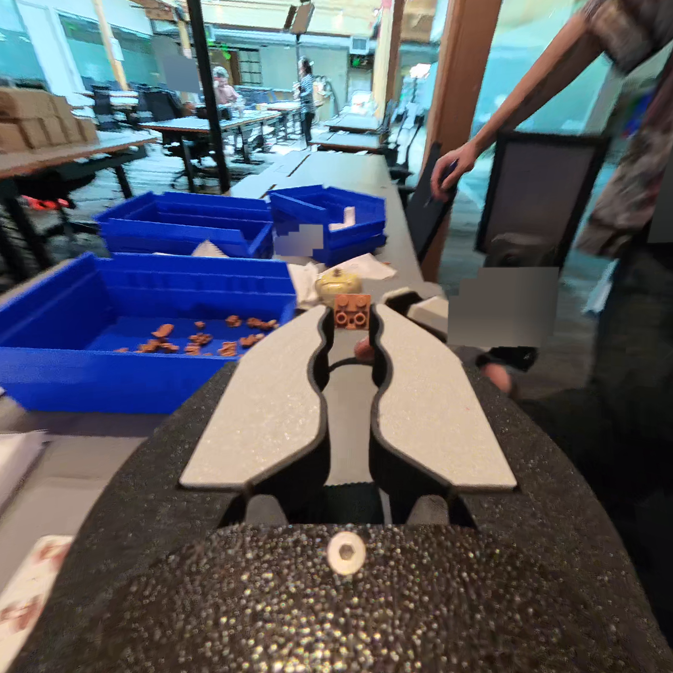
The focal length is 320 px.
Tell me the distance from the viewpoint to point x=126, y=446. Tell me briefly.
In this image, the depth of point x=126, y=446 is roughly 13.4 inches.
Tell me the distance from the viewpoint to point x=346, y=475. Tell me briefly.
In this image, the depth of point x=346, y=475 is roughly 12.5 inches.
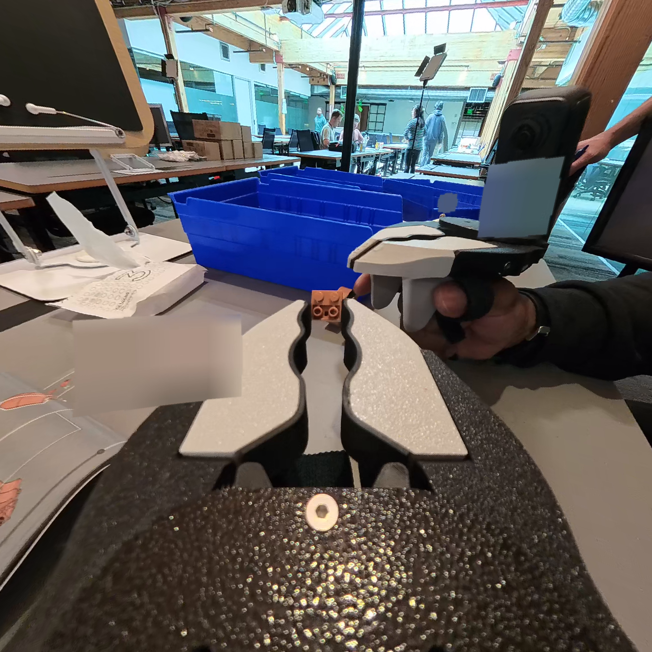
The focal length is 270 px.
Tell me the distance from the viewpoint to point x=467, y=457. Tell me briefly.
In this image, the depth of point x=467, y=457 is roughly 2.4 inches.
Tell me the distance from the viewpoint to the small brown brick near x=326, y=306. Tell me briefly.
In this image, the depth of the small brown brick near x=326, y=306 is roughly 5.5 inches.
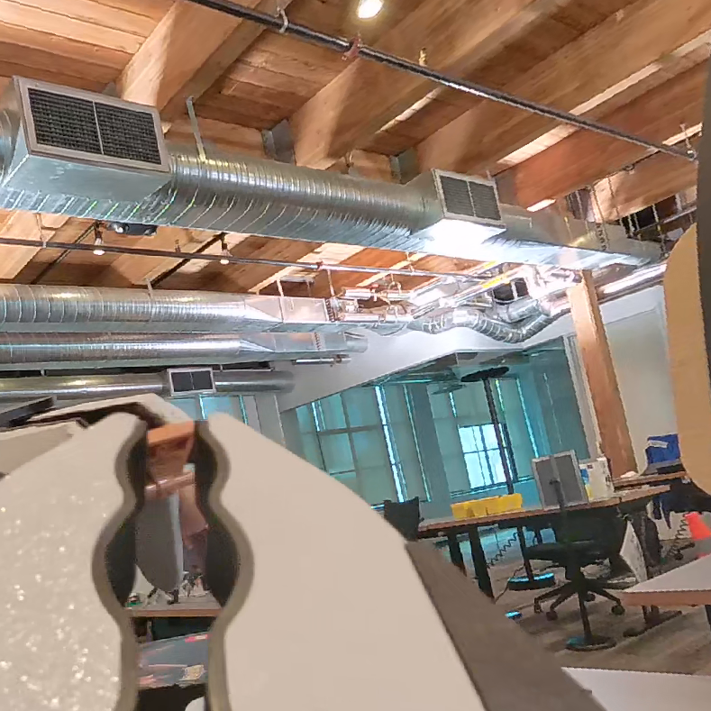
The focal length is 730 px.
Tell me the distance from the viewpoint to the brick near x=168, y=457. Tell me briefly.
In this image, the depth of the brick near x=168, y=457 is roughly 4.6 inches.
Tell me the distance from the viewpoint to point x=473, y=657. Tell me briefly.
In this image, the depth of point x=473, y=657 is roughly 3.2 inches.
